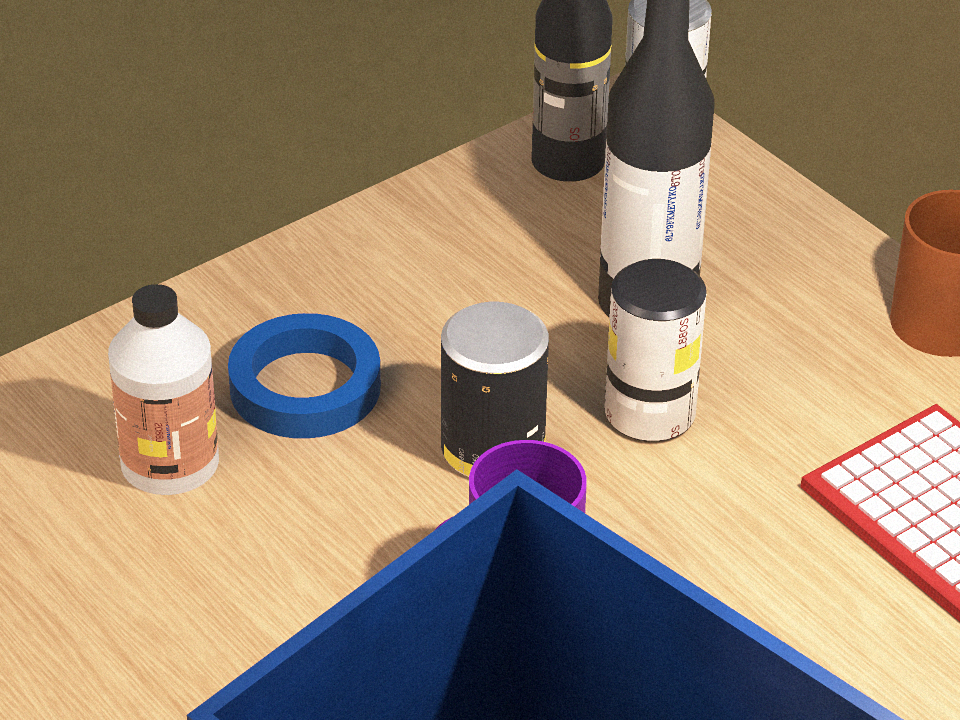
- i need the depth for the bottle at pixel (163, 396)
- around 5.8 feet
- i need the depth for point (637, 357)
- around 6.0 feet
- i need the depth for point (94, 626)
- around 5.7 feet
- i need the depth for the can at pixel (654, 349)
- around 5.9 feet
